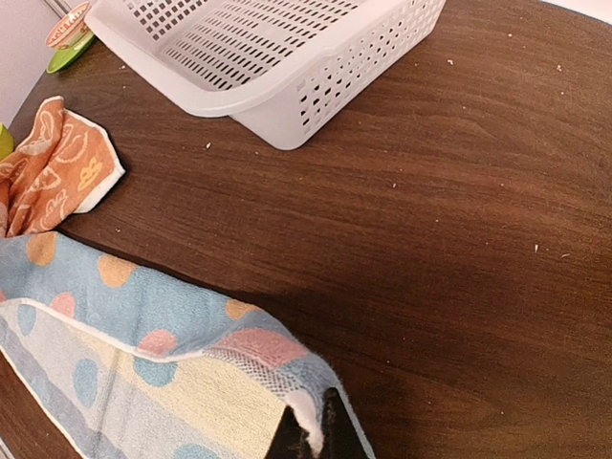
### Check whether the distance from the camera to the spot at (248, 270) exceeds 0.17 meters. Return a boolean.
true

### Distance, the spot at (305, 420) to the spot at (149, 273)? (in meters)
0.20 meters

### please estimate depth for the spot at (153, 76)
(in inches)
6 inches

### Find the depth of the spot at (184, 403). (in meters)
0.19 meters

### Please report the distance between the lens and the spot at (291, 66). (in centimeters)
13 centimeters

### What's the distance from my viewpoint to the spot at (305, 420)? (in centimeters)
7 centimeters

